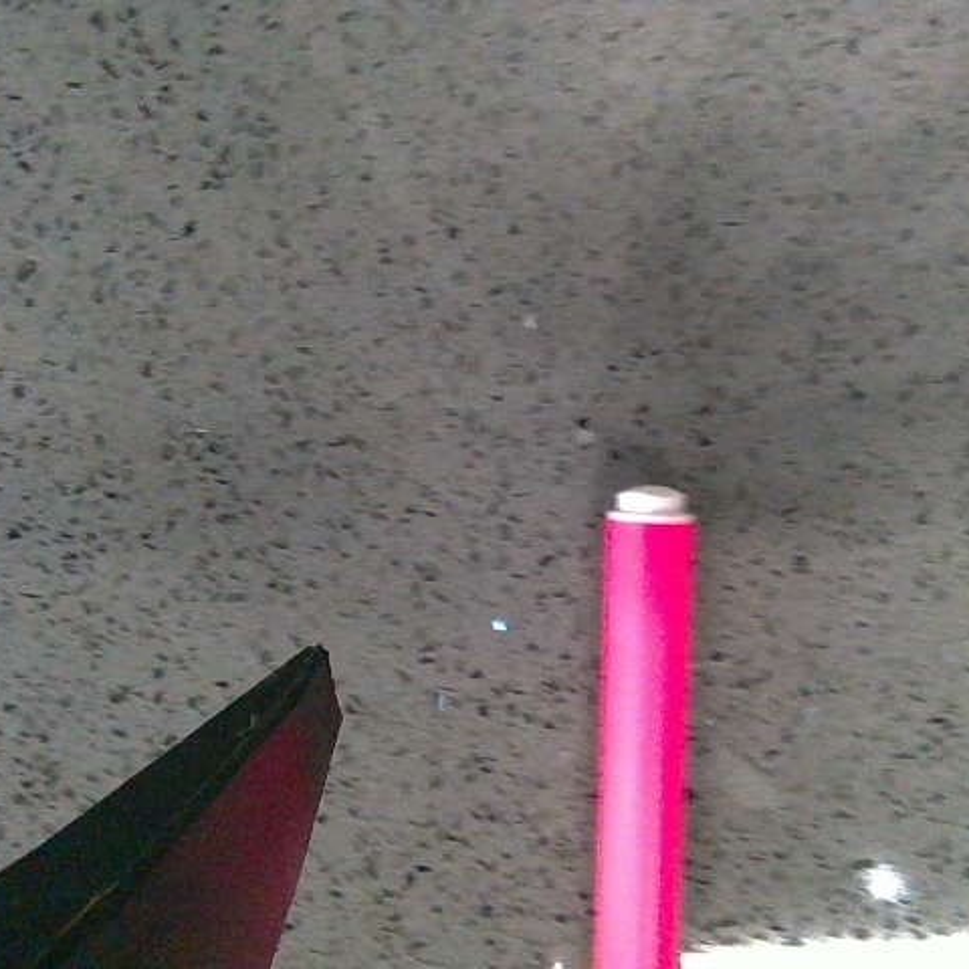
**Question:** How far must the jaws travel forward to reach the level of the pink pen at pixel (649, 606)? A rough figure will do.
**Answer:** 3 cm

